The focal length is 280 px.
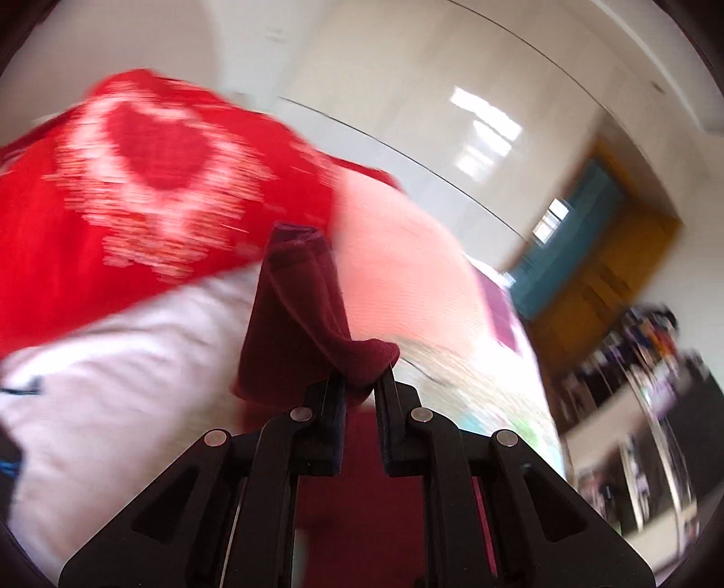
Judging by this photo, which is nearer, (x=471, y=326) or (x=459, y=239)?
(x=471, y=326)

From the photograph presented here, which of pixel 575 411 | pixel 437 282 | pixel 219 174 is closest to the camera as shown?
pixel 219 174

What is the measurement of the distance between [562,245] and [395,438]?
3474mm

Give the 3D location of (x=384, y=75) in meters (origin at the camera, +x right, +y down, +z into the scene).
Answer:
(0.184, -1.520, 1.467)

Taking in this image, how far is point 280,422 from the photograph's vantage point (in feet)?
0.221

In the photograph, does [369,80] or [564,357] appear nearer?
[369,80]

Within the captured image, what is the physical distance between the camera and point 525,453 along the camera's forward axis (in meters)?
0.054

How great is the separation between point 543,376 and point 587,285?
1124 millimetres

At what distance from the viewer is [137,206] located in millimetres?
210

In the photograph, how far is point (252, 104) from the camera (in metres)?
1.483

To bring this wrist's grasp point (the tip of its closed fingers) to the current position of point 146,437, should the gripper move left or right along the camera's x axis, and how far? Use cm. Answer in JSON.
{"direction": "left", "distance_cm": 21.3}

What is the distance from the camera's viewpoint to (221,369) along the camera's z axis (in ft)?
0.978

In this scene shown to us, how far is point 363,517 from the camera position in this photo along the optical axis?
230 millimetres

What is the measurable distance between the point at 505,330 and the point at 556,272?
2761 mm

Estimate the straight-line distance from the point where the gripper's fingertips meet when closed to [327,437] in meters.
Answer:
0.064

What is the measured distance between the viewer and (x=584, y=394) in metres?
1.595

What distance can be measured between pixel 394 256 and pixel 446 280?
0.366 feet

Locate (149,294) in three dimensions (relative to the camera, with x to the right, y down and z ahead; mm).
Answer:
(-241, -3, 258)

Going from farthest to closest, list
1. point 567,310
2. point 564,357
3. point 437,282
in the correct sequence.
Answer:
point 567,310 > point 564,357 > point 437,282

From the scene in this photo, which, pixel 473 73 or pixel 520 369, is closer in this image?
pixel 520 369

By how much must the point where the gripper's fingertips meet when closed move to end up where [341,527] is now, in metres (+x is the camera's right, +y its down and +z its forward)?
(-0.016, 0.200, 0.082)

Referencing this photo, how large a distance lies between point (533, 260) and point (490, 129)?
1809 mm

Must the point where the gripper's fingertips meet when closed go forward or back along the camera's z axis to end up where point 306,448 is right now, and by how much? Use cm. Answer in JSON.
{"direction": "back", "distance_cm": 6.7}

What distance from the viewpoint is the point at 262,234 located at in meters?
0.395

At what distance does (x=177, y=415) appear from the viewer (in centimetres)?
22.7

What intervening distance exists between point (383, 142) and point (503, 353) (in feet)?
5.315

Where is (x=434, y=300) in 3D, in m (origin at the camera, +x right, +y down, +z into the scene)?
(0.132, 0.006, 0.473)
